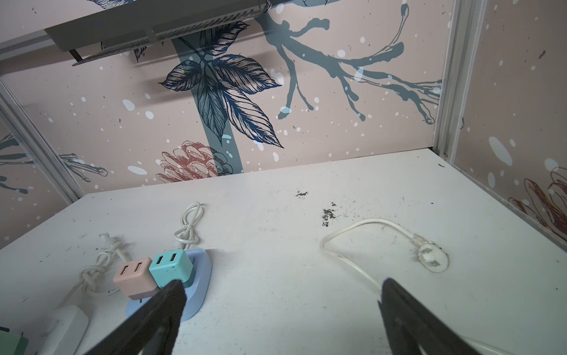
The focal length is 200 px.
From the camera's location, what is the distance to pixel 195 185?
600 mm

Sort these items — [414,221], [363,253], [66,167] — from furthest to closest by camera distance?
[66,167]
[414,221]
[363,253]

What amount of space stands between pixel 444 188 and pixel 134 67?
2.598 feet

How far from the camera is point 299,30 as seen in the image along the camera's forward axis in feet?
1.55

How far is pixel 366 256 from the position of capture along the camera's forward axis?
0.964ft

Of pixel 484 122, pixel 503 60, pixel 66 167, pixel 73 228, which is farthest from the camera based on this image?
pixel 66 167

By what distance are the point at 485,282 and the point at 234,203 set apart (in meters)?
0.43

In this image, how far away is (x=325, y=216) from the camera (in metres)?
0.38

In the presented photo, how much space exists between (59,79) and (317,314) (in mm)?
854

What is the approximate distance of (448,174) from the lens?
1.363 ft

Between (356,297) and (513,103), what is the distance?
0.42 meters

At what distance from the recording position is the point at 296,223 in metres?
0.38

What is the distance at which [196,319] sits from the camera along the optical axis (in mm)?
265

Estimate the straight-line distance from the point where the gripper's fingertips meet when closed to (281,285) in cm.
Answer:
21.1

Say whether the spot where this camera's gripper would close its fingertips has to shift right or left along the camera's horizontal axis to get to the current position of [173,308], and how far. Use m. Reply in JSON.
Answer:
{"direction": "left", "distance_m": 0.045}

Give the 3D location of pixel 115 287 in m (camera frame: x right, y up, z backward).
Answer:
(-0.282, -0.178, -0.334)

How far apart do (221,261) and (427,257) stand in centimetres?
30.5

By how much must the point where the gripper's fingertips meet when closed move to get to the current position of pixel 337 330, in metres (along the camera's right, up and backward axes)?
(0.062, -0.114, -0.129)

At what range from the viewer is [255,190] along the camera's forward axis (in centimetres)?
51.2

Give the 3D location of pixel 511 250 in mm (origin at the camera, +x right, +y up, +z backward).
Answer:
(301, -93, -260)

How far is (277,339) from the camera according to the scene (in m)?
0.23

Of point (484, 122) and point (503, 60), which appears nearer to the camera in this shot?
point (503, 60)

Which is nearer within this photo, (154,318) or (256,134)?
(154,318)

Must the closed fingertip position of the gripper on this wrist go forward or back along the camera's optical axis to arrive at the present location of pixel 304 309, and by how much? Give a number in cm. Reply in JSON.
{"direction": "forward", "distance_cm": 15.5}

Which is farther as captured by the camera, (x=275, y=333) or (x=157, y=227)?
(x=157, y=227)

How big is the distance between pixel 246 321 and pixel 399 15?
2.020 ft

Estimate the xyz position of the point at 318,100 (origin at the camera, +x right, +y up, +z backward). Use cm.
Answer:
(9.5, 18.5, -53.7)
